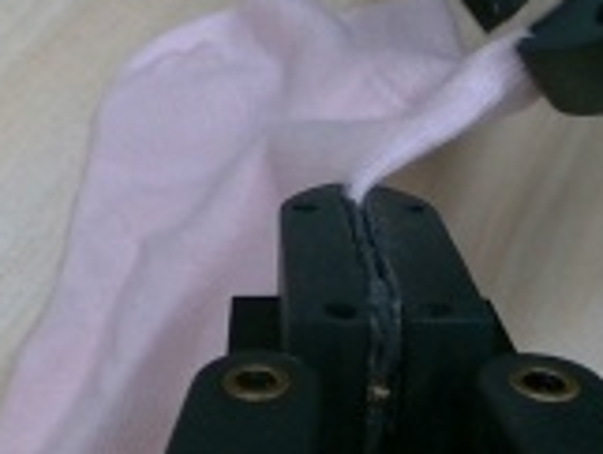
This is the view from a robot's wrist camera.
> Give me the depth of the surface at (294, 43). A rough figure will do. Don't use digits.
one hundred seventy-four millimetres
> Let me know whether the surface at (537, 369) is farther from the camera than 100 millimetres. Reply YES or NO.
NO
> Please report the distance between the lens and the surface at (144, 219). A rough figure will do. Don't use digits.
one hundred fifty-five millimetres
